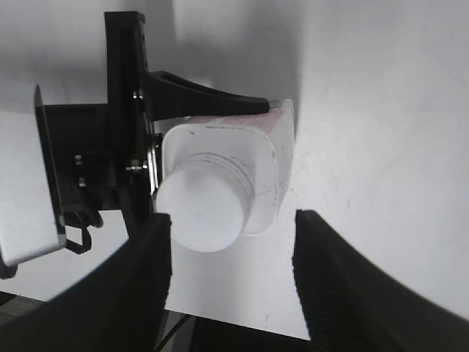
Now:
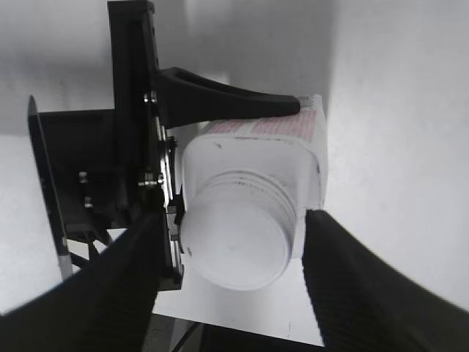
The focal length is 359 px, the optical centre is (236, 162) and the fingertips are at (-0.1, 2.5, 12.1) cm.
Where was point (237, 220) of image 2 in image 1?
[201, 189]
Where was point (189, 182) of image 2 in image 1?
[166, 163]
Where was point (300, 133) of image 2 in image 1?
[262, 125]
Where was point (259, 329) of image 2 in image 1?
[240, 320]
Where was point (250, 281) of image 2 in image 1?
[213, 244]
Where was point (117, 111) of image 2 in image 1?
[110, 105]
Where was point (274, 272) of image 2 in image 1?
[232, 235]
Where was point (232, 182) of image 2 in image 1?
[199, 160]
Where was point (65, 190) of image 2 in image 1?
[63, 172]
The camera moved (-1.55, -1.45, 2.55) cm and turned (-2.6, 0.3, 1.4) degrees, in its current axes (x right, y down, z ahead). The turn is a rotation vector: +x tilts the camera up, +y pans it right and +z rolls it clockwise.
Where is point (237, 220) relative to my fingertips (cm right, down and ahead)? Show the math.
In image 1: (201, 189)
Lens distortion: small
Corrected for the turn = (201, 189) rotated by (2.6, -0.3, -1.4) degrees = (200, 174)
Parallax in y = 174 - 220 = -46 px
Pixels from centre = 174 - 162 = 12 px
Depth = (focal length * move down - pixels from centre * move ahead) / parallax = (359 * (-1.45) - 12 * 2.55) / (-46) = (-520.55 - 30.6) / (-46) = -551.15 / (-46) = 12.0 cm
Right of the camera = (x - centre x) * depth / focal length = (237 - 236) * 12.0 / 359 = 0.0 cm
Down from the camera = (y - centre y) * depth / focal length = (220 - 162) * 12.0 / 359 = 1.9 cm
Offset = (right, down, depth) - fingertips = (0.0, 1.9, 12.0) - (-0.1, 2.5, 12.1) = (0.1, -0.6, -0.1) cm
Would closing now pinch that exact spot? yes
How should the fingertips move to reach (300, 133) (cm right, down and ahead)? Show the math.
In image 1: (262, 125)
Lens distortion: small
Corrected for the turn = (262, 125) rotated by (2.6, -0.3, -1.4) degrees = (259, 108)
Parallax in x = 259 - 300 = -41 px
Pixels from centre = 259 - 236 = 23 px
Depth = (focal length * move right - pixels from centre * move ahead) / parallax = (359 * (-1.55) - 23 * 2.55) / (-41) = (-556.45 - 58.65) / (-41) = -615.1 / (-41) = 15.0 cm
Right of the camera = (x - centre x) * depth / focal length = (300 - 236) * 15.0 / 359 = 2.7 cm
Down from the camera = (y - centre y) * depth / focal length = (133 - 162) * 15.0 / 359 = -1.2 cm
Offset = (right, down, depth) - fingertips = (2.7, -1.2, 15.0) - (-0.1, 2.5, 12.1) = (2.8, -3.7, 2.9) cm
Would closing now pinch that exact spot? no
